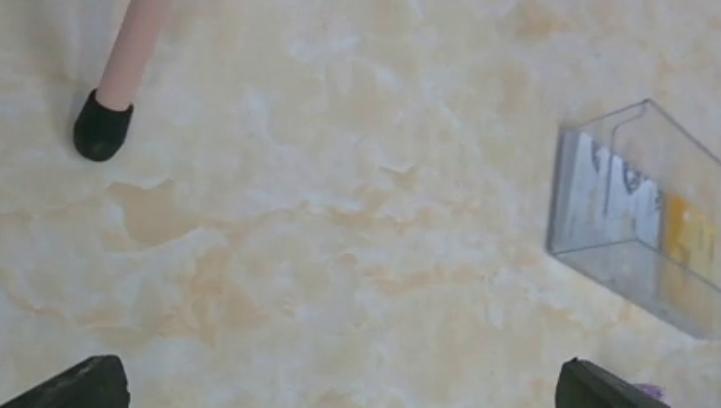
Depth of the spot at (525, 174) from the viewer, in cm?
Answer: 48.5 cm
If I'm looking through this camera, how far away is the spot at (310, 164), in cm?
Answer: 37.8 cm
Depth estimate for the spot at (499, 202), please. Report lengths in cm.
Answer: 46.3 cm
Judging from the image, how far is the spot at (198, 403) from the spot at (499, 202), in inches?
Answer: 9.1 in
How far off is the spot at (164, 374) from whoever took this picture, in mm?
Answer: 306 mm
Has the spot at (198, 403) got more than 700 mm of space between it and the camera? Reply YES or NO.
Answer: NO
